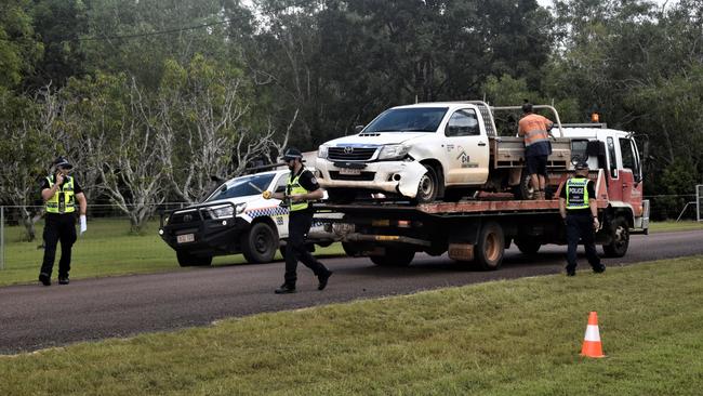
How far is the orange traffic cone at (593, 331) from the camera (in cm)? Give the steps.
Edge pixels: (590, 311), (598, 358)
Real size ≈ 40.0 cm
Size in the image = √((598 - 590)² + (358 - 311)²) = 48 px
Focal length ≈ 890 px
Depth = focal length · real size / size in the image = 890 · 40.0 / 48 = 741.7 cm
